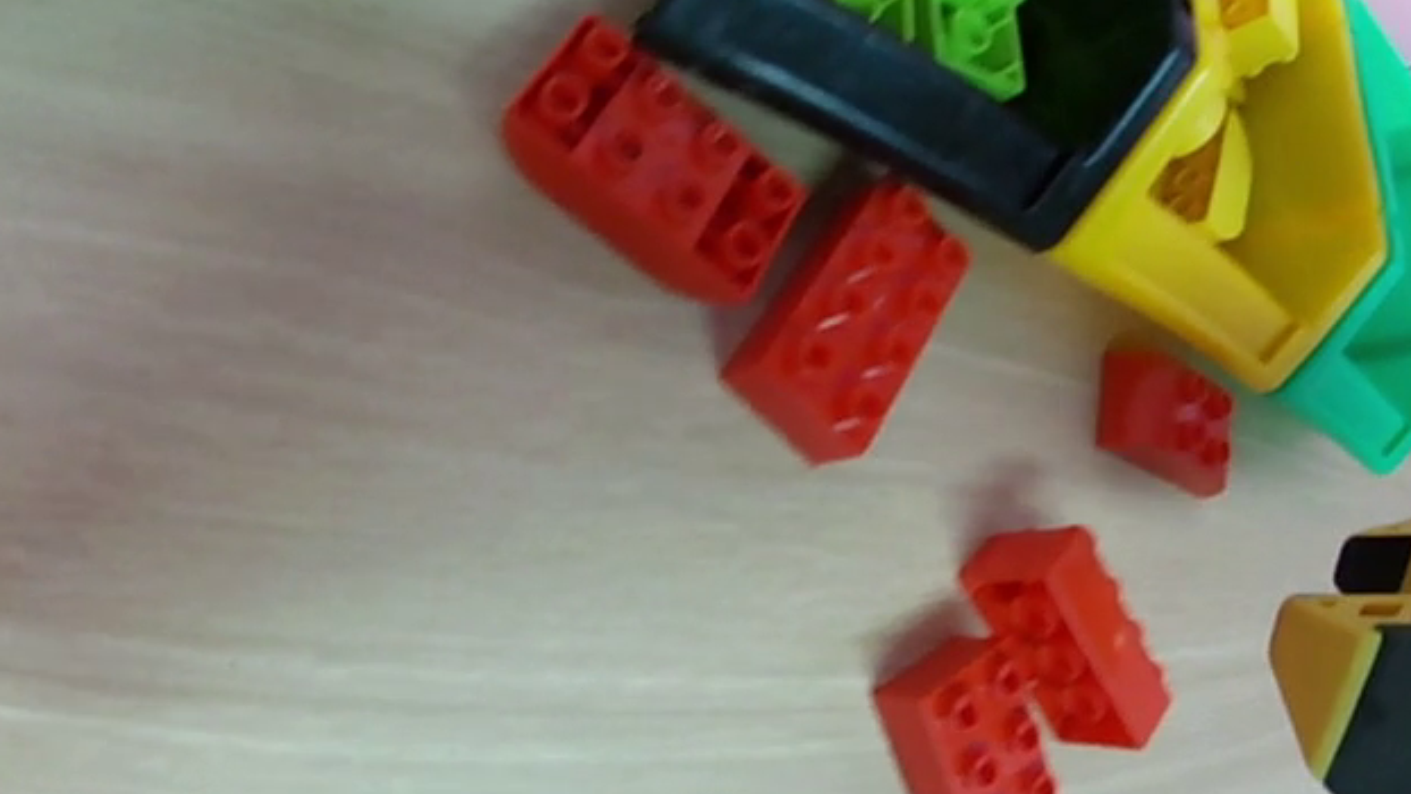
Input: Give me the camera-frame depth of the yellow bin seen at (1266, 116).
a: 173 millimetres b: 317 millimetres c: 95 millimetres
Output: b
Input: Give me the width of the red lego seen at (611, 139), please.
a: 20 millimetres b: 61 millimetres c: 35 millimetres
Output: c
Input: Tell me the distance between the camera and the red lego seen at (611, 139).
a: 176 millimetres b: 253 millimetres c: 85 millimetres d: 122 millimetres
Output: a
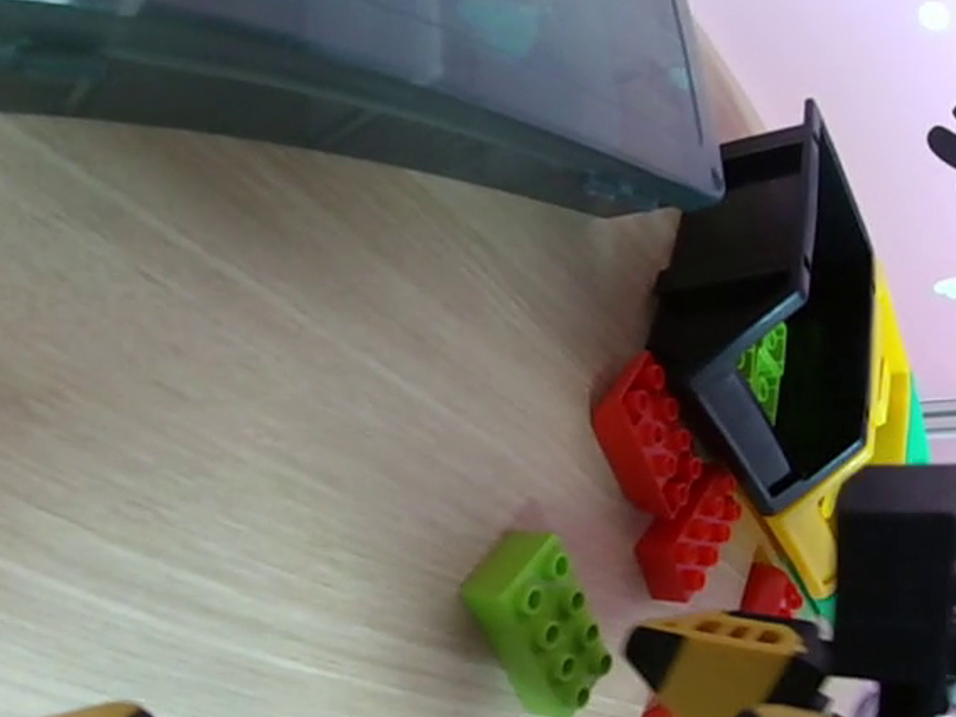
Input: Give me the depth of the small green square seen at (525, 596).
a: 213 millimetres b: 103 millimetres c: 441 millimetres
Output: a
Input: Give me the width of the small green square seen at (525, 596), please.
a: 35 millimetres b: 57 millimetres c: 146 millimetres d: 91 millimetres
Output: a
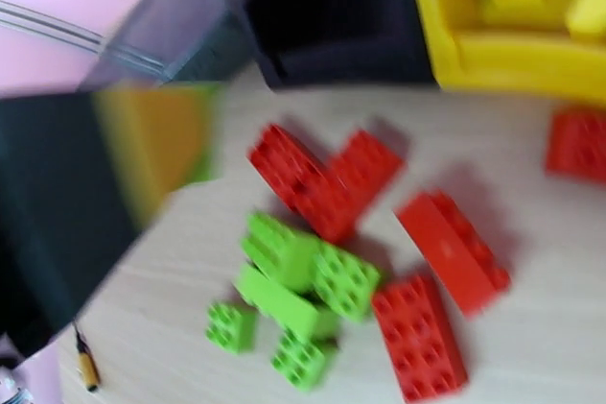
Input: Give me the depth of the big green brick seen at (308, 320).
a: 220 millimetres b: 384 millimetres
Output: a
